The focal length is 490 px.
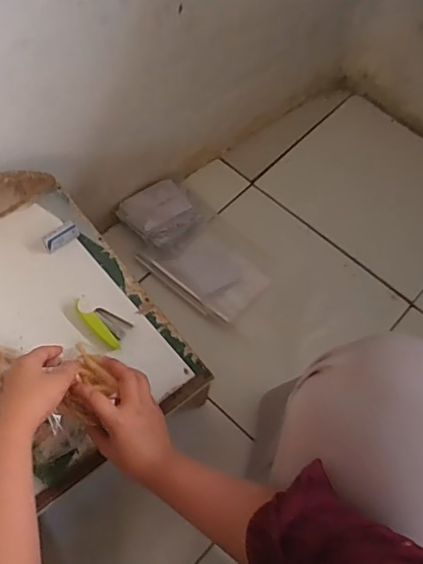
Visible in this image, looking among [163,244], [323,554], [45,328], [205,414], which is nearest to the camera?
[323,554]

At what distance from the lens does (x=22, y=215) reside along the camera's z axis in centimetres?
74.3

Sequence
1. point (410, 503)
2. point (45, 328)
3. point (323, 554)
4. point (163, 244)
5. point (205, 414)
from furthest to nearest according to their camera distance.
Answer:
point (163, 244) → point (205, 414) → point (45, 328) → point (410, 503) → point (323, 554)

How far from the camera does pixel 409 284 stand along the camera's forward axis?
3.455ft

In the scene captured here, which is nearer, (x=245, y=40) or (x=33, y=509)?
(x=33, y=509)

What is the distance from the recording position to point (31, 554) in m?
0.40

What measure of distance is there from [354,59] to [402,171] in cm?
28.1

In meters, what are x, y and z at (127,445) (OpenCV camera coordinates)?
(-0.090, 0.176, 0.513)

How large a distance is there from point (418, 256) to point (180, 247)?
1.680ft

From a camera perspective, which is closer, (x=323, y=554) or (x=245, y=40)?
(x=323, y=554)

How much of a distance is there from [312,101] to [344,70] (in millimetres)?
128

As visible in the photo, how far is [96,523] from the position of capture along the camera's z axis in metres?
0.77

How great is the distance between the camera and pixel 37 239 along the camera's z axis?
0.73m

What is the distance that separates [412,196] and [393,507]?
75.1 centimetres

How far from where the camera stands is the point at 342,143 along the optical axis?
1.13 metres

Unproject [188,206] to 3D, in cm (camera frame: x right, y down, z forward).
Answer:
(-4.4, -14.0, 91.1)

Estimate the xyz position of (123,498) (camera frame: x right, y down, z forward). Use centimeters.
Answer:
(-14.5, 35.8, 78.3)

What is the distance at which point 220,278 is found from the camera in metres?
0.87

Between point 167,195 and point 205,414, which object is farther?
point 167,195

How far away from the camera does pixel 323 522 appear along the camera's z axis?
0.41 metres

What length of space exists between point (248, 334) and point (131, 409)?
14.33 inches

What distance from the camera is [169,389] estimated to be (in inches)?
25.83

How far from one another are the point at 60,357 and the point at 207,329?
0.34 m
